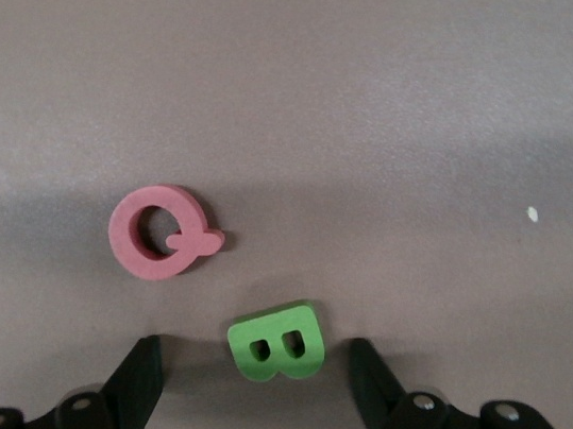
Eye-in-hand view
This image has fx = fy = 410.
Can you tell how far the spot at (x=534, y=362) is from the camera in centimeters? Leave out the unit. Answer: 14.5
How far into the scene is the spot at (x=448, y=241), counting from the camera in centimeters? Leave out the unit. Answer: 14.2
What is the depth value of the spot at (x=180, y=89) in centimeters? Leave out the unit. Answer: 14.2
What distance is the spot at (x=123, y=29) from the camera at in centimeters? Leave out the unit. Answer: 14.1
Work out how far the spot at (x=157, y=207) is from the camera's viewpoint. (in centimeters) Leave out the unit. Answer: 14.6
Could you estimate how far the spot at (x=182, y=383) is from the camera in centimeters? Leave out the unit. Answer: 15.2
